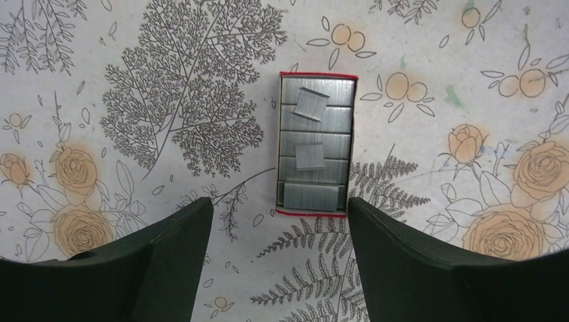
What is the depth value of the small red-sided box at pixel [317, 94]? approximately 14.1 centimeters
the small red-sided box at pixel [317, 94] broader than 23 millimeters yes
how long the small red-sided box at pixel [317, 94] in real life approximately 7.2 centimeters
